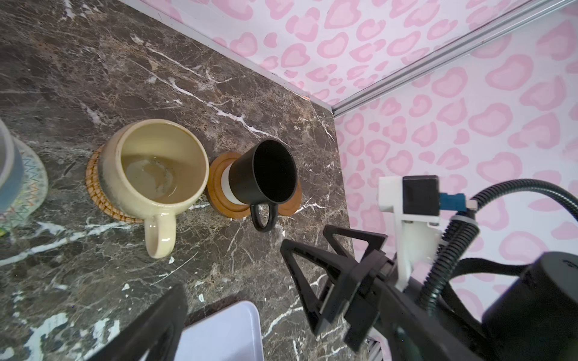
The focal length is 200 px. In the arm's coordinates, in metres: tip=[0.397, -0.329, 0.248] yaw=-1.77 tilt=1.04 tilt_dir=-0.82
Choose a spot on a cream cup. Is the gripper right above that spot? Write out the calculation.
Cream cup: pixel (156, 168)
Where the gripper would land: (144, 269)
Offset right in the image ≈ -0.010 m (measured in the arm's xy plane; from this camera angle, the point appears right of the landing spot)
Offset up in the image ≈ 0.118 m
Image right, in the arm's axes = (cos(yaw), sin(yaw)) = (cos(-1.77), sin(-1.77)) = (-0.198, -0.980)
Image up, in the arm's axes = (-sin(yaw), cos(yaw)) = (0.980, -0.198)
Move = offset right * image right + offset up * image up = -0.010 * (-0.198, -0.980) + 0.118 * (0.980, -0.198) = (0.118, -0.014) m
Goal = tip + move = (0.397, -0.329) + (0.118, -0.014) = (0.515, -0.343) m
Length of the move = sqrt(0.118^2 + (-0.014)^2) = 0.119 m
Lined up (within 0.02 m)? 0.119 >= 0.02, so no
